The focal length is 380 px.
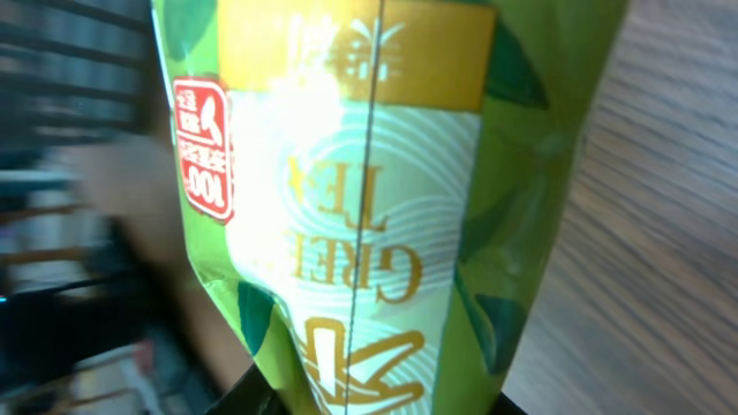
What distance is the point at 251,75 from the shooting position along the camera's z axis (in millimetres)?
56

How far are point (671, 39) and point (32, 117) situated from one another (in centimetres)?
47.3

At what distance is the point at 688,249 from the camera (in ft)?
0.55

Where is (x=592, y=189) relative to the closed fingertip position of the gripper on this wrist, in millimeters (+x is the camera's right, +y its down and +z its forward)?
(116, -43, 95)

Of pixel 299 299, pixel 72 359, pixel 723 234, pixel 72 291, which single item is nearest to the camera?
pixel 299 299

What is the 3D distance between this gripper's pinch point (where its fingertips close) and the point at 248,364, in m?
0.33

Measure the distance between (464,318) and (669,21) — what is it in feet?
0.62

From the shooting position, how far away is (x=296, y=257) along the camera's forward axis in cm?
6.0

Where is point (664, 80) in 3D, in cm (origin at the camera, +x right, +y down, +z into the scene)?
(13.7, -5.8, 16.9)

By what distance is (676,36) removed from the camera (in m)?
0.17

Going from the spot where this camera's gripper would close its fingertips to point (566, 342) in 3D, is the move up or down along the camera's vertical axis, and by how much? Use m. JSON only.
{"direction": "down", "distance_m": 0.040}

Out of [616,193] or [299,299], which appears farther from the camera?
[616,193]

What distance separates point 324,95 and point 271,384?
0.05 metres

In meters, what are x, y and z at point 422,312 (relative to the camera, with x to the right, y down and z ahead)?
(0.009, 0.017, 0.060)

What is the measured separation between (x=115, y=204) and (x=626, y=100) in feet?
1.96

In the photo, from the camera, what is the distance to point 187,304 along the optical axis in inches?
17.01

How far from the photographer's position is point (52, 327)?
0.35m

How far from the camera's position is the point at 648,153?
17.5 cm

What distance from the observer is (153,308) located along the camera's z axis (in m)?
0.44

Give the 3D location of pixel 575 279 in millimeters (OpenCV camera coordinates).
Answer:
(111, 39, 196)

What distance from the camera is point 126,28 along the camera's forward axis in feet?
1.17

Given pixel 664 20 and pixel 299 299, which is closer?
pixel 299 299

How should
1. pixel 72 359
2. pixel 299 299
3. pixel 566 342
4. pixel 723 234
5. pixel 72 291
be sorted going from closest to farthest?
pixel 299 299, pixel 723 234, pixel 566 342, pixel 72 359, pixel 72 291

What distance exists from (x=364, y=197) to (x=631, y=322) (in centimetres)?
19.3

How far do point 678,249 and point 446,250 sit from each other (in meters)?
0.17

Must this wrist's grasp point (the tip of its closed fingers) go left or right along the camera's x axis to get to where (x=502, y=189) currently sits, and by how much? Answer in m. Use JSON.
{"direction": "right", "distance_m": 0.022}

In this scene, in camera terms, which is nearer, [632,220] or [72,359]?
[632,220]
